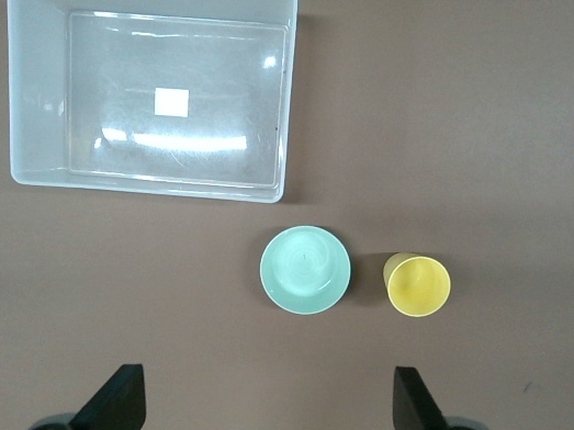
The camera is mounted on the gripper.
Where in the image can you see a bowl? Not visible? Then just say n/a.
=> (305, 269)
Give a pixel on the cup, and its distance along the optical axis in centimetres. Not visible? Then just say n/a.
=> (417, 285), 57.3 cm
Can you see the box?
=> Yes
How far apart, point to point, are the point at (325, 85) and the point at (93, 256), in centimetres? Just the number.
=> 40.5
